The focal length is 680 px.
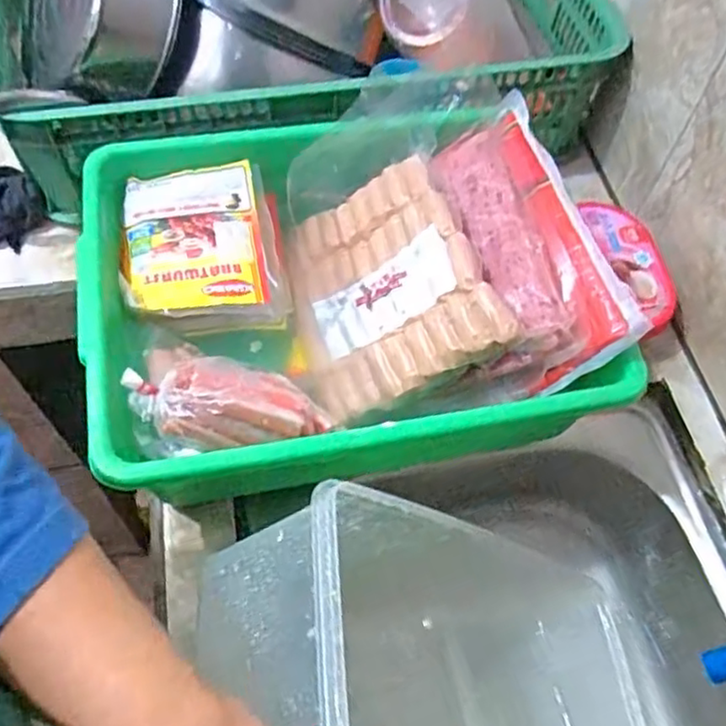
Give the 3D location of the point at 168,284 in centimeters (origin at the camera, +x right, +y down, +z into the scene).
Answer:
(-15.2, -6.2, 52.9)

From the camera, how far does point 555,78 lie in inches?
25.84

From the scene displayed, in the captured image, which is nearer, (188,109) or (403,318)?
(403,318)

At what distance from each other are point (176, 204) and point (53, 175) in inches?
5.79

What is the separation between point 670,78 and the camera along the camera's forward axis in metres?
0.609

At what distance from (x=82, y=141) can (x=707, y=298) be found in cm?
56.9

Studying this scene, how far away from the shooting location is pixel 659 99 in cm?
62.9

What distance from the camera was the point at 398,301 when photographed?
53.4cm

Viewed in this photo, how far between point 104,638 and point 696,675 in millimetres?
537

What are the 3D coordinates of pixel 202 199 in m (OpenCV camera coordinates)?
(-0.136, -0.138, 0.571)

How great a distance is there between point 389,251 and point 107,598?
0.353 meters

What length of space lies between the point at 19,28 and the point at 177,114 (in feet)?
0.712

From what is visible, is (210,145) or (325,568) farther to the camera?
(210,145)

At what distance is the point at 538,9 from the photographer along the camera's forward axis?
2.660ft

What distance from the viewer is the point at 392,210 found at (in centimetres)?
56.3

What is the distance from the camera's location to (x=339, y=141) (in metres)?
0.575

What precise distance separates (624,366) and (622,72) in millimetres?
373

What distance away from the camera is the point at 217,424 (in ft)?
1.508

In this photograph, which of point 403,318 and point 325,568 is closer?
point 325,568

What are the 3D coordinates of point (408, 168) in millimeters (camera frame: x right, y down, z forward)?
(38, -163, 564)

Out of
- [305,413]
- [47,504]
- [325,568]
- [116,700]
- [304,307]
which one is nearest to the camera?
[116,700]

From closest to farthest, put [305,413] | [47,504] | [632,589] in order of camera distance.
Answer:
[47,504] → [305,413] → [632,589]

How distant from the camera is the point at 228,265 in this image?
0.547m
